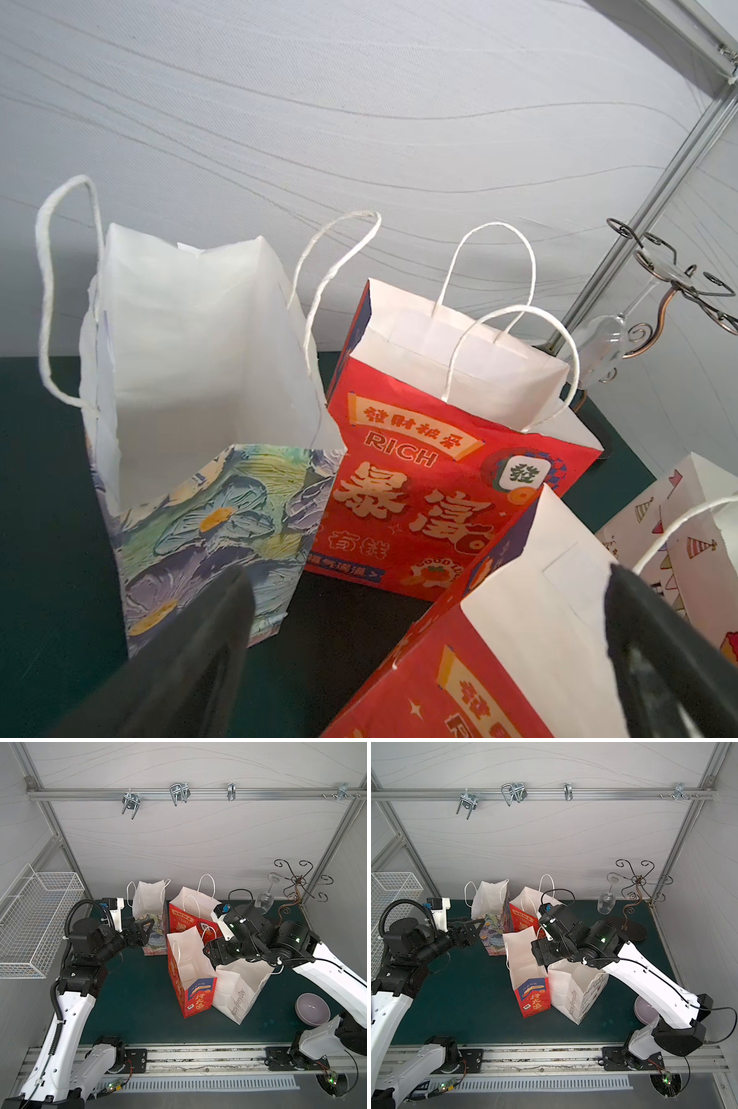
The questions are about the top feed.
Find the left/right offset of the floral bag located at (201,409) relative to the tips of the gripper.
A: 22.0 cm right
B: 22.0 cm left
B
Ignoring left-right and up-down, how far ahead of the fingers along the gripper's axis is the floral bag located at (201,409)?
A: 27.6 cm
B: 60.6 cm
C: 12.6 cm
A
